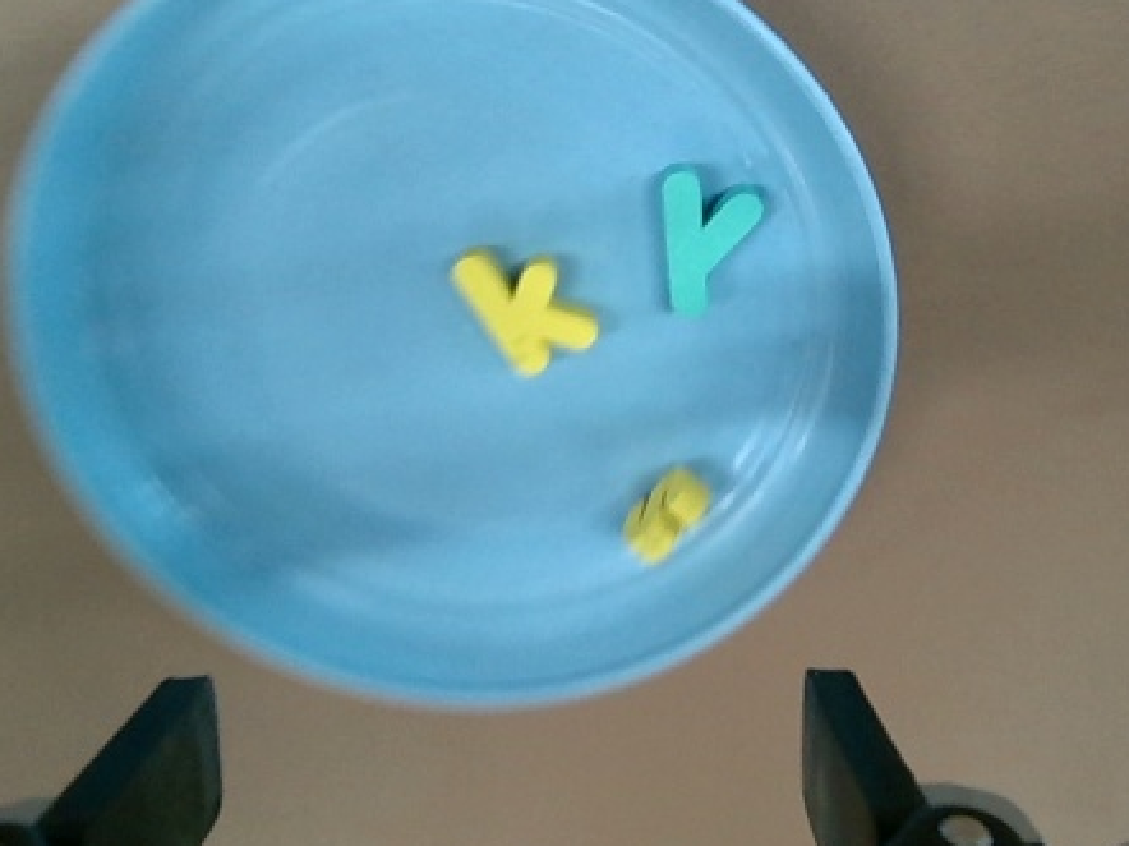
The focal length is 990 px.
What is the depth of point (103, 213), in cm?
21.9
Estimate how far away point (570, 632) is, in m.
0.261
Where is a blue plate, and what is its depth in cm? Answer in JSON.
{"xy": [379, 88], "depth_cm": 21.7}
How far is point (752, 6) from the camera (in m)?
0.215
